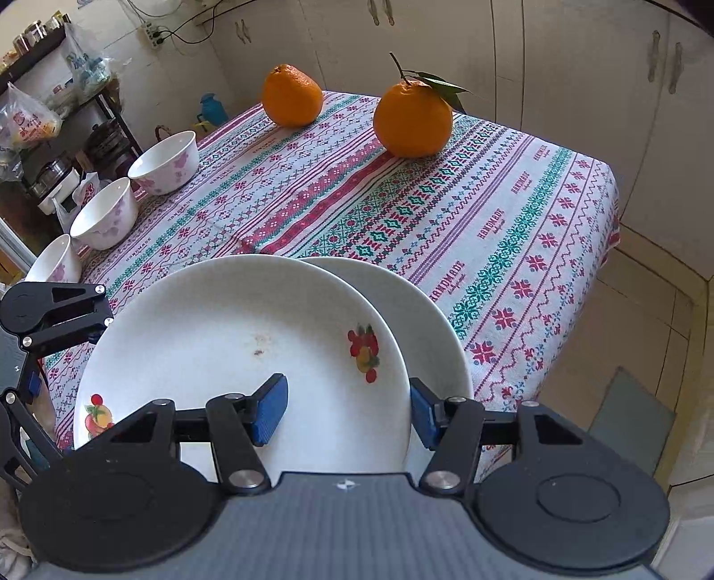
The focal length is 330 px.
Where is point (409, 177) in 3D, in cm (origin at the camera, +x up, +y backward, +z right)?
(12.3, -29.9, 6.1)

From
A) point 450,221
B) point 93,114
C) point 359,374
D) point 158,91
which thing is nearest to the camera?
point 359,374

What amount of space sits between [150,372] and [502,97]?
1033 millimetres

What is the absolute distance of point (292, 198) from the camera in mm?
314

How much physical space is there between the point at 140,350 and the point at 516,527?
0.631ft

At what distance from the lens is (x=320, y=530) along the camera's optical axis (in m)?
0.04

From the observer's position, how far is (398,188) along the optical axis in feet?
0.95

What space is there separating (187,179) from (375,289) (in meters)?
0.34

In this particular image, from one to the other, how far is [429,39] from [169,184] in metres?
0.88

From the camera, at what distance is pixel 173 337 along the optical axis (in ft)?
0.58

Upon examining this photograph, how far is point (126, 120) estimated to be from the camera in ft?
4.21

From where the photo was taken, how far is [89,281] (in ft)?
1.10

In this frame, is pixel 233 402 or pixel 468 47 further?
pixel 468 47

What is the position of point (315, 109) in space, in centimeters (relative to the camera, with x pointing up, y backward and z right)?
(26.0, -38.5, -4.0)

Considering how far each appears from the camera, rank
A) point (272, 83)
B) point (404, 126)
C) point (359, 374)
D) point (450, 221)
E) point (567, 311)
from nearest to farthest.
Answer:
1. point (359, 374)
2. point (567, 311)
3. point (450, 221)
4. point (404, 126)
5. point (272, 83)

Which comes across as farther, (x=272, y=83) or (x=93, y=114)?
(x=93, y=114)

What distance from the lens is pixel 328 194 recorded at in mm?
307

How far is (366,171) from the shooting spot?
31.5cm

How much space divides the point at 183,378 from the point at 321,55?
4.462ft

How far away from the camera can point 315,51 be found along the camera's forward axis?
3.438 feet

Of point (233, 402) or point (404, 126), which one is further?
point (404, 126)

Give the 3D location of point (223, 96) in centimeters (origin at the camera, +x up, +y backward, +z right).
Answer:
(124.2, -159.0, -72.5)
